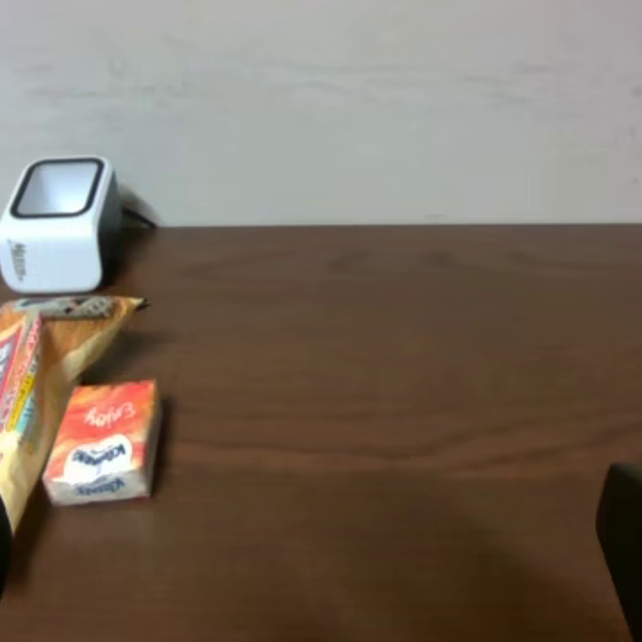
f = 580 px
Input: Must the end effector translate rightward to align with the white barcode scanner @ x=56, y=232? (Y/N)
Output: N.
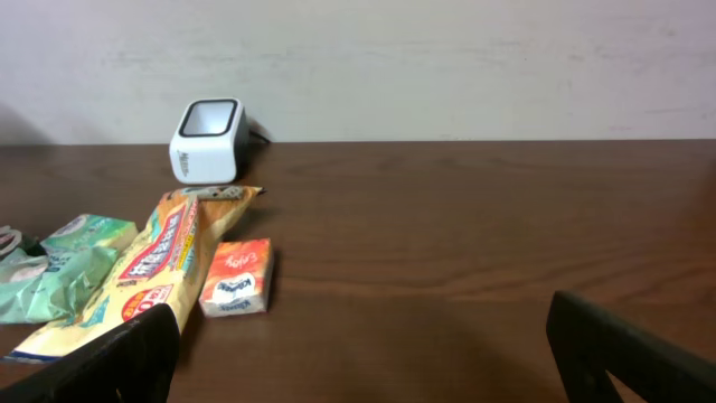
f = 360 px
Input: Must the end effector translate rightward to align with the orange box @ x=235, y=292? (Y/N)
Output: N.
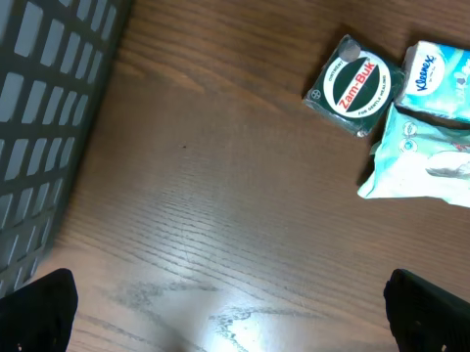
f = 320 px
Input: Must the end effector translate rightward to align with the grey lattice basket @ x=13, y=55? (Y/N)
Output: N.
